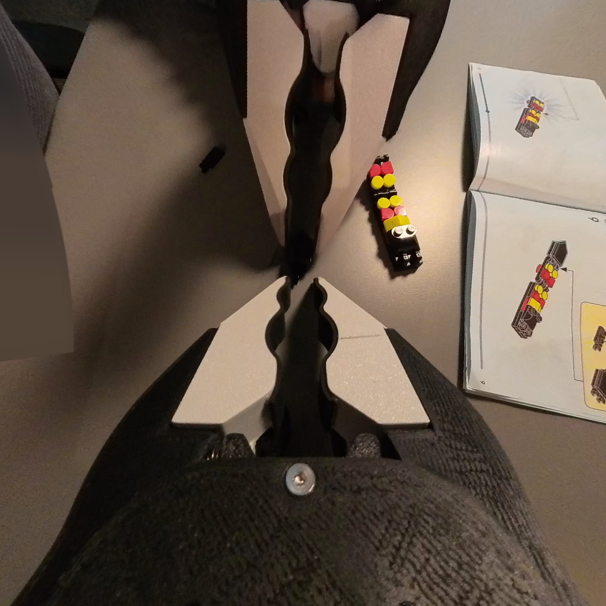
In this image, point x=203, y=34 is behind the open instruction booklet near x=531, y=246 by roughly 6.3 cm.
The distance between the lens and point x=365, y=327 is 9.7 cm.
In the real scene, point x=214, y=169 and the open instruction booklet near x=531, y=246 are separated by 21.4 cm, point to point.
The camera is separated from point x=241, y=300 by 15.3 cm.
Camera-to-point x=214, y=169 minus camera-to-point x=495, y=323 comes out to 3.4 cm.
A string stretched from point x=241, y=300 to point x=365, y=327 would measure 8.3 cm.
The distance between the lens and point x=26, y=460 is 12.7 cm.
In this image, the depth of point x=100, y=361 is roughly 14.2 cm.
